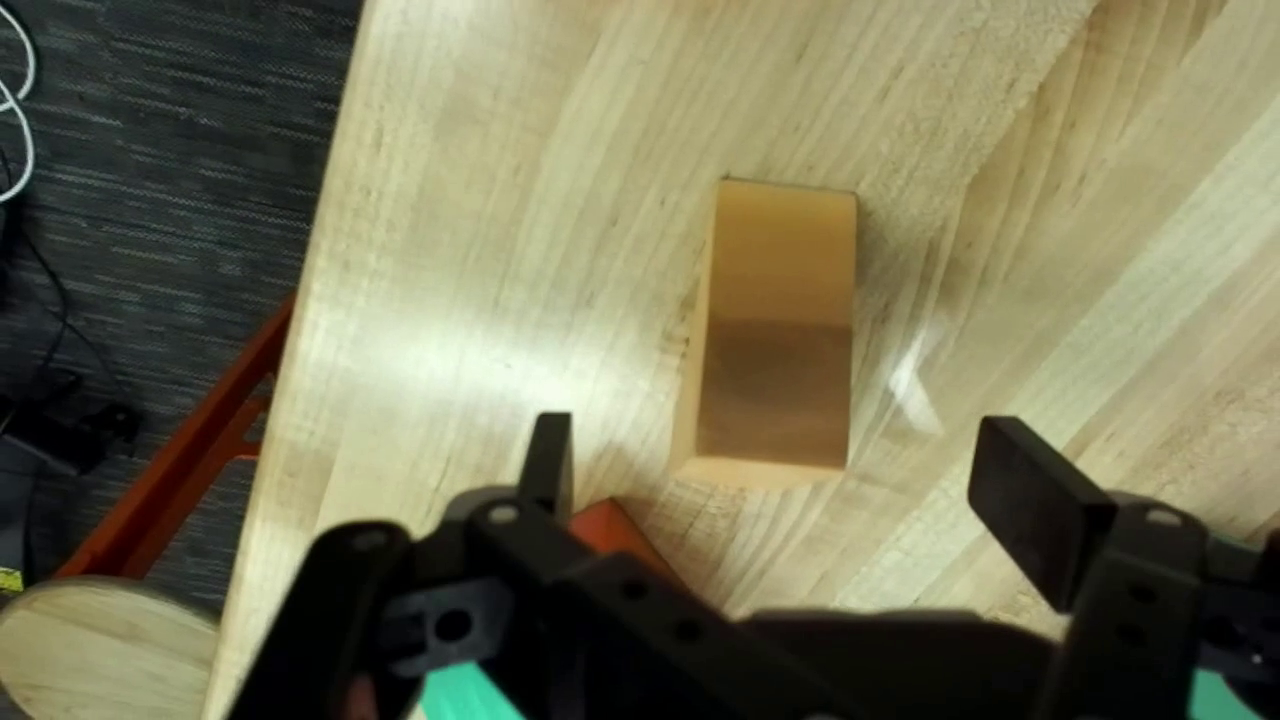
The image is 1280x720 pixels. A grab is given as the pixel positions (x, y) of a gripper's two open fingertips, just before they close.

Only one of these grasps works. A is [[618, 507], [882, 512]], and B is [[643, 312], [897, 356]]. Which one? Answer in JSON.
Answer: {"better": "B", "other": "misses"}

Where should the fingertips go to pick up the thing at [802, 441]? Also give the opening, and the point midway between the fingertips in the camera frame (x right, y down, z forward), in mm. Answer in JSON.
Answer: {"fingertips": [[656, 334], [881, 358]], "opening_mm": 60, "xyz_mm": [34, -4, 196]}

